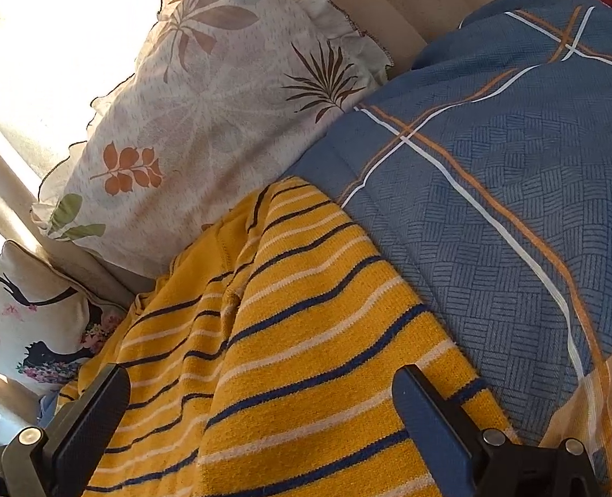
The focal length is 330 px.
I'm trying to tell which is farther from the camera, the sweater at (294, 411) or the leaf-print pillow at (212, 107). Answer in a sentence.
Comparing the sweater at (294, 411) with the leaf-print pillow at (212, 107), the object at greater depth is the leaf-print pillow.
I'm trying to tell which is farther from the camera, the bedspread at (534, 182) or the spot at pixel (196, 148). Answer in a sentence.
Comparing the bedspread at (534, 182) with the spot at pixel (196, 148), the object at greater depth is the spot at pixel (196, 148).
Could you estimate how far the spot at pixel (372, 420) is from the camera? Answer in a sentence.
In this image, the depth of the spot at pixel (372, 420) is roughly 11.3 cm.
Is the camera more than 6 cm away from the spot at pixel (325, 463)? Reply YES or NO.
YES
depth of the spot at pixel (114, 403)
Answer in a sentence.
The distance between the lens and the spot at pixel (114, 403) is 8.1 cm.
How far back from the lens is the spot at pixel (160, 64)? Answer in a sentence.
The spot at pixel (160, 64) lies at roughly 28.0 cm from the camera.
